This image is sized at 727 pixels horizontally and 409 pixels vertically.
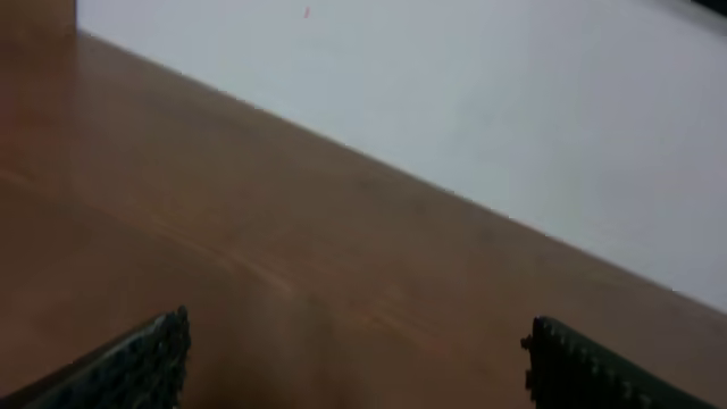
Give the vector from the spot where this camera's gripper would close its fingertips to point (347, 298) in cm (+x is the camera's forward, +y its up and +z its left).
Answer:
(24.9, -5.3, 1.7)

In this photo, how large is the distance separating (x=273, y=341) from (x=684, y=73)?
0.638 metres

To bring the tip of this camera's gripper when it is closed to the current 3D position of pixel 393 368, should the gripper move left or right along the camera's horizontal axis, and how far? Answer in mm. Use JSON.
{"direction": "right", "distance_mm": 23}

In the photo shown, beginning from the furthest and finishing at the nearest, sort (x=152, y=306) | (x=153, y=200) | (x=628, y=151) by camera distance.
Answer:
(x=628, y=151)
(x=153, y=200)
(x=152, y=306)

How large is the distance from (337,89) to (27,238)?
417 millimetres

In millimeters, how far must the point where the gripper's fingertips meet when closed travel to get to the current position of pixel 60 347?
224

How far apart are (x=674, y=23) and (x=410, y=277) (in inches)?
19.38

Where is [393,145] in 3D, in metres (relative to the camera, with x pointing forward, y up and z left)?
(0.603, 0.097, -0.044)

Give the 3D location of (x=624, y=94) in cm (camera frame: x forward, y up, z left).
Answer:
(53.3, 16.1, -37.6)

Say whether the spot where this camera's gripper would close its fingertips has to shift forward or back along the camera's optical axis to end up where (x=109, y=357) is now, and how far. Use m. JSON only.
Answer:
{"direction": "back", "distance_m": 0.025}

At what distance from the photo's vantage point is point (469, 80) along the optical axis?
1.782ft

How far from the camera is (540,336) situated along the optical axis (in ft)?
0.295

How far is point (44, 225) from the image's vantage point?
279 millimetres

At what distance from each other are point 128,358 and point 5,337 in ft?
0.713

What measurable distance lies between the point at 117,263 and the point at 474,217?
49.2 centimetres

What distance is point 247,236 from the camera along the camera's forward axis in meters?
0.359

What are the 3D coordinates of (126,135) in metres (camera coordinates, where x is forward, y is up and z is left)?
(0.415, 0.079, 0.272)

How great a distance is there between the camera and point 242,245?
34.6 cm

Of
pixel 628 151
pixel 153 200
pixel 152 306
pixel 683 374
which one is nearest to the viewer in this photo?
pixel 152 306

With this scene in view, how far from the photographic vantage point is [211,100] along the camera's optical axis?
1.888 ft

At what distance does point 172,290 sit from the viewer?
27.8cm

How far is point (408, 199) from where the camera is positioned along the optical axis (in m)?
0.565

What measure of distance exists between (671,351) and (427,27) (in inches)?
22.22

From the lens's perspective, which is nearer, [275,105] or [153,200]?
[153,200]

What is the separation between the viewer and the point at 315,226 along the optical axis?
41.4 cm

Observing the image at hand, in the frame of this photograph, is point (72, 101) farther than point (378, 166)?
No

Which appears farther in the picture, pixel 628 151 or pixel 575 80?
pixel 628 151
